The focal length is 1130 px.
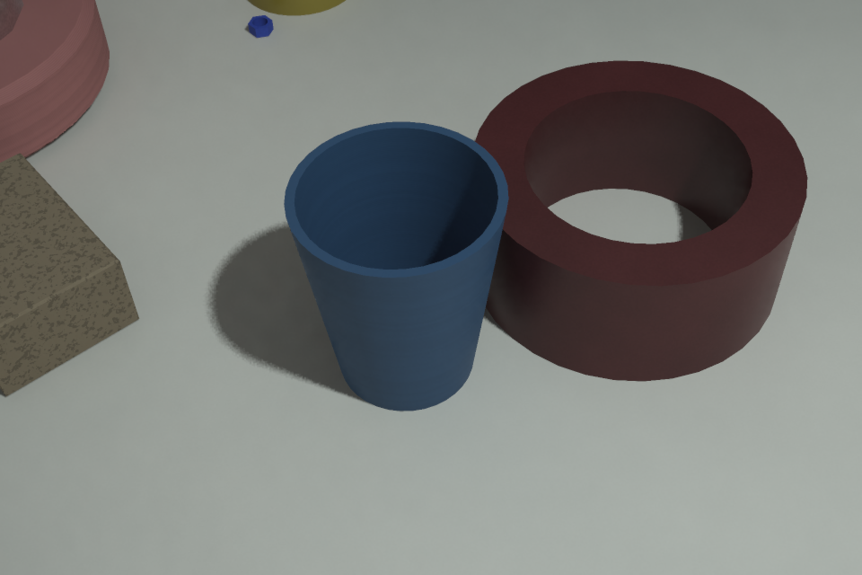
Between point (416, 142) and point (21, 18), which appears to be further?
point (21, 18)

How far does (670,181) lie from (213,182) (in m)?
0.18

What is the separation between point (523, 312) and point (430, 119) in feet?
0.41

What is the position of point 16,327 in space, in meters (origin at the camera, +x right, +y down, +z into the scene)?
(-0.134, 0.013, 0.365)

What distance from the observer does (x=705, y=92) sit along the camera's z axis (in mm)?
403

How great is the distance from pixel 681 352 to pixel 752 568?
0.238 feet

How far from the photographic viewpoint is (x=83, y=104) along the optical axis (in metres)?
0.47

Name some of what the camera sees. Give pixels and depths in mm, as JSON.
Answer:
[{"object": "cup", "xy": [400, 225], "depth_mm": 375}]

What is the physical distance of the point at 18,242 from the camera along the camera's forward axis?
38.5cm

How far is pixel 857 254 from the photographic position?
0.41 m

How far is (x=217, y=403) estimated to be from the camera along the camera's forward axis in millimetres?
377

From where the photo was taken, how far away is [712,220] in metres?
0.42

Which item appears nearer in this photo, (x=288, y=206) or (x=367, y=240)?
(x=288, y=206)

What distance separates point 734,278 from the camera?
349 mm

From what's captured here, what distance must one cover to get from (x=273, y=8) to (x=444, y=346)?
242mm

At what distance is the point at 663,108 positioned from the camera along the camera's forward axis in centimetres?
40.7

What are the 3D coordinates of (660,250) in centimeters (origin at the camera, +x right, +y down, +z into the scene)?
(7.2, -1.2, 35.3)

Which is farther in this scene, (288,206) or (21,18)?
(21,18)
